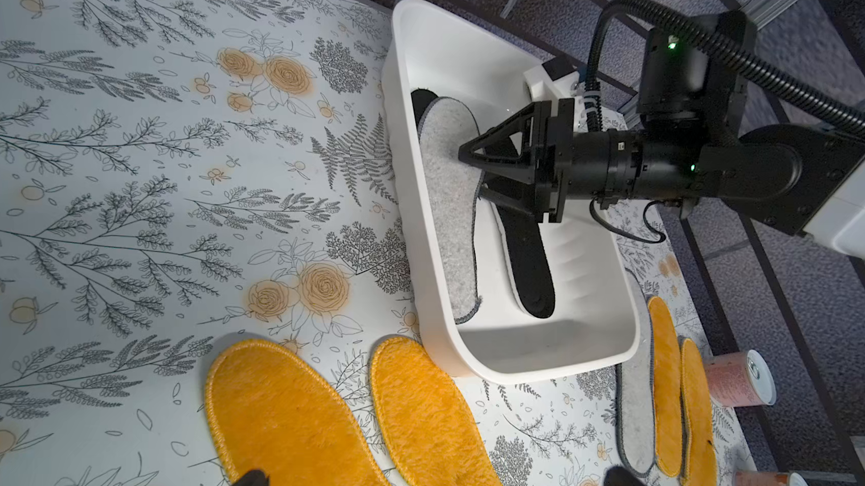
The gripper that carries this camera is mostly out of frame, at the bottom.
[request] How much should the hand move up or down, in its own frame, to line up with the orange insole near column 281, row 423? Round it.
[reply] Down: 9 cm
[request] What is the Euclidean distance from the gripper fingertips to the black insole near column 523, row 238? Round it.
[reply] 33 cm
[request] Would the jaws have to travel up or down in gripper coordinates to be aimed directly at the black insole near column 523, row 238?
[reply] Down
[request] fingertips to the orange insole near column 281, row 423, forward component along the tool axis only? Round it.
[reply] 10 cm
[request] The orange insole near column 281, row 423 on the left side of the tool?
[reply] Yes
